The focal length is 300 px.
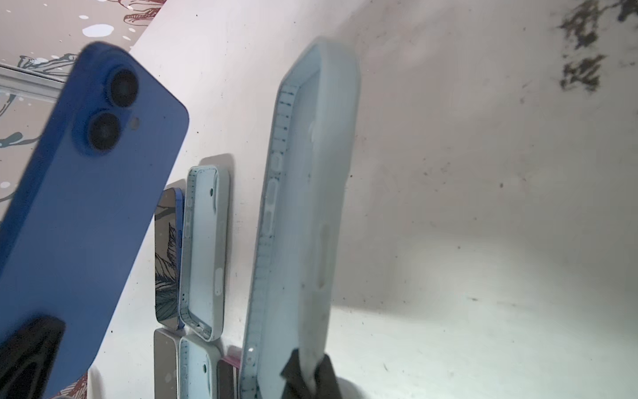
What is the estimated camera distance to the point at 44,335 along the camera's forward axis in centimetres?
11.4

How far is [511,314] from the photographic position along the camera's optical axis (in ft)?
0.399

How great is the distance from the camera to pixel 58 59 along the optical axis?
573mm

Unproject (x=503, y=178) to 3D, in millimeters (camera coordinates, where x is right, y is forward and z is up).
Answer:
(76, 125, 8)

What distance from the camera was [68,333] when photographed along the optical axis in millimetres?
133

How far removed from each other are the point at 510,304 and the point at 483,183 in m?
0.047

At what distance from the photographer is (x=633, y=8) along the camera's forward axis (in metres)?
0.102

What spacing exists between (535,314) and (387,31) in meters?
0.144

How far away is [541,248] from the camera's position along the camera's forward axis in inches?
4.56

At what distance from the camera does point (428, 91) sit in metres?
0.148

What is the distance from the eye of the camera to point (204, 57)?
31.5cm

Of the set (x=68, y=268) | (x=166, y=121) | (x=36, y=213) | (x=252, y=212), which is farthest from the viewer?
(x=252, y=212)

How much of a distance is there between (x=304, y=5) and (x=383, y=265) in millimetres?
176

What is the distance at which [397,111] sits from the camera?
0.159m

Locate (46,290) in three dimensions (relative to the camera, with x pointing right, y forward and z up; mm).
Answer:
(-108, 115, -34)

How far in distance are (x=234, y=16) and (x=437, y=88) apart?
0.722 feet

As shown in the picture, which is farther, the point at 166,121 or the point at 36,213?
the point at 166,121

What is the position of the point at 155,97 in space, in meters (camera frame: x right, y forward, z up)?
(-0.076, 0.136, 0.044)

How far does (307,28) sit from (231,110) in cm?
10.3

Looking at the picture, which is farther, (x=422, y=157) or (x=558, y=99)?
(x=422, y=157)

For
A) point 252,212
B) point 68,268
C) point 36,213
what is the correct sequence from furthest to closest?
point 252,212 > point 68,268 > point 36,213

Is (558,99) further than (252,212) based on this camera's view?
No

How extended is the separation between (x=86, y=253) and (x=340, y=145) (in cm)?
12.4
